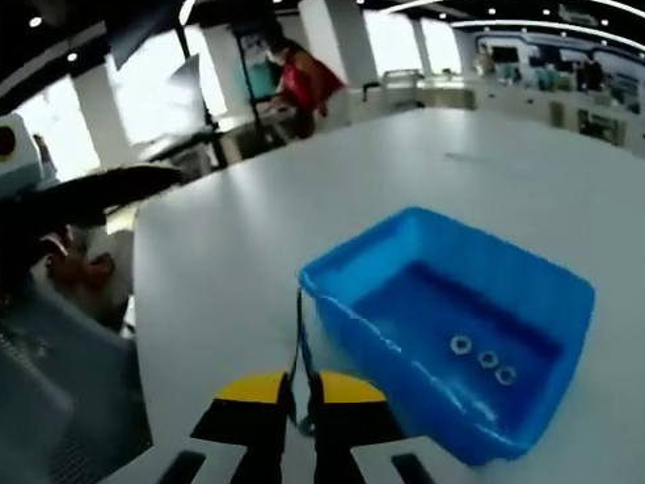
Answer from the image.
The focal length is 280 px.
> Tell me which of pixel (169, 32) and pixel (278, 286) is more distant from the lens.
pixel (169, 32)
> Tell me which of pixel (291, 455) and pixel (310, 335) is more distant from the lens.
pixel (310, 335)
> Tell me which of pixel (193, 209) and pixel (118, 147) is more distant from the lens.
pixel (118, 147)
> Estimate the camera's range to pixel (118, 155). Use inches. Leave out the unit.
119.8
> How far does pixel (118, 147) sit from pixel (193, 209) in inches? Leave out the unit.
151.2
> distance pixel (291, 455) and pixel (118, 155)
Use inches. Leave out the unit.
169.6
